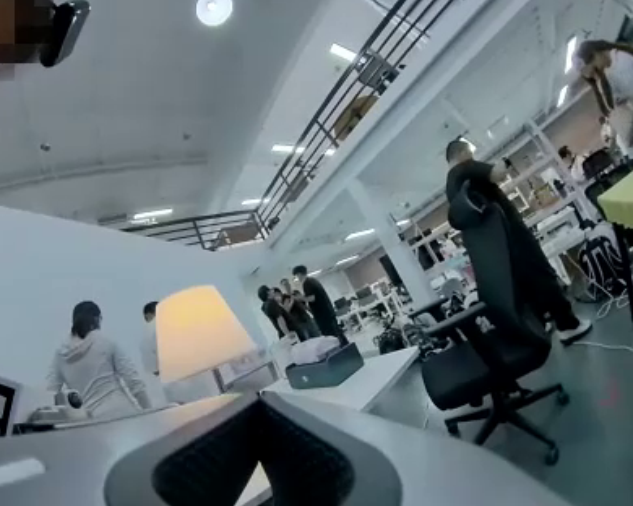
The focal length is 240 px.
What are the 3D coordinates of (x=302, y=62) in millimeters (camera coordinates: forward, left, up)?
(4281, 130, 3823)

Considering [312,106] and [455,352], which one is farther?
[312,106]

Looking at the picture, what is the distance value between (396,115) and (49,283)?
395.2cm

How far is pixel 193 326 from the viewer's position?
1.267ft

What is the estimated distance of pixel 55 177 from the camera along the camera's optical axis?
336.1 centimetres

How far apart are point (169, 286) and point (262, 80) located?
415.0 cm

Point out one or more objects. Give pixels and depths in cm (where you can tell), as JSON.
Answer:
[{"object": "black office chair", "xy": [502, 302]}, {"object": "lamp", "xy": [198, 334], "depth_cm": 38.0}]

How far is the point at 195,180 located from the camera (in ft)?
20.320

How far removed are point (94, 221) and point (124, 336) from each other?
5.771 metres

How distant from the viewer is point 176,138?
4778mm

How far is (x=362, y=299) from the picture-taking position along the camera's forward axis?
7522 millimetres

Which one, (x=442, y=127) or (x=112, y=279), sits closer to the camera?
(x=112, y=279)

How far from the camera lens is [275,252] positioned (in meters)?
4.908

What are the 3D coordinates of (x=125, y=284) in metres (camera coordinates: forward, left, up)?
(1.812, 1.744, -0.276)

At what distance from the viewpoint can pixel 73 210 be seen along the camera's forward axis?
14.140ft

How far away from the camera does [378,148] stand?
296.8cm

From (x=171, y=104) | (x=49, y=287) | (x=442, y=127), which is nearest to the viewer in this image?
(x=49, y=287)

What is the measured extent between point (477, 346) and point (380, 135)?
9.047ft
